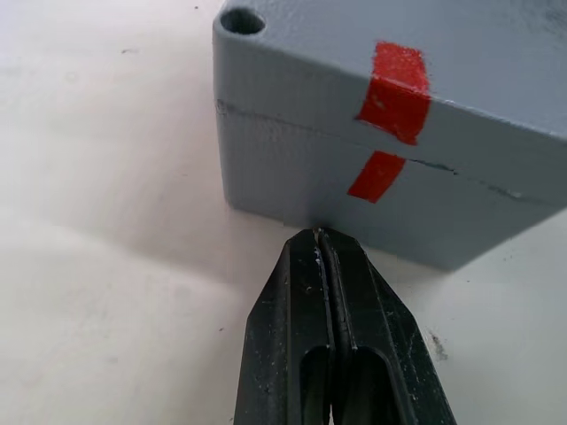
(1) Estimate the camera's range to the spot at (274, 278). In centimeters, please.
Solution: It's about 7.5 centimeters away.
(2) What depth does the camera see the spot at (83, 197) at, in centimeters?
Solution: Somewhere near 10.0 centimeters.
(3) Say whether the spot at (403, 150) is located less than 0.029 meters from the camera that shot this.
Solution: no
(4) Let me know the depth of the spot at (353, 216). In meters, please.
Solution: Estimated at 0.087 meters.
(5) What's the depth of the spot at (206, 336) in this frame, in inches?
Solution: About 3.4 inches from the camera.
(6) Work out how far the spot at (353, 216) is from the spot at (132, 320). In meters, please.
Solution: Best guess: 0.061 meters.
